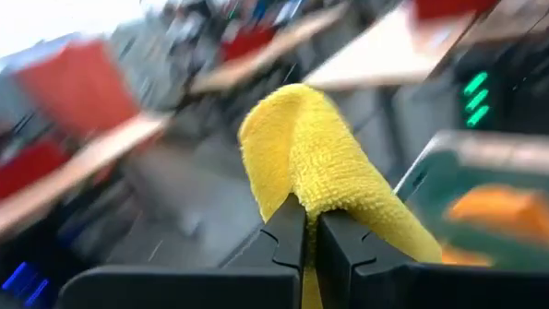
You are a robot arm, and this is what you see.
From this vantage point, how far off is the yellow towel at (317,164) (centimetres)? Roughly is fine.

Depth: 10 cm.

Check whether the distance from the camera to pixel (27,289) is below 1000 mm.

No.

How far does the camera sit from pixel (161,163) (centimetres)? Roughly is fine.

Somewhere near 433 cm.

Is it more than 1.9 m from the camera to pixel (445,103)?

Yes.

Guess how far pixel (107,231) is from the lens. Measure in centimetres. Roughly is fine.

Roughly 310 cm.

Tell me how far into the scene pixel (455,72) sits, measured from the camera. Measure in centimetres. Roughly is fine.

198 cm, roughly.

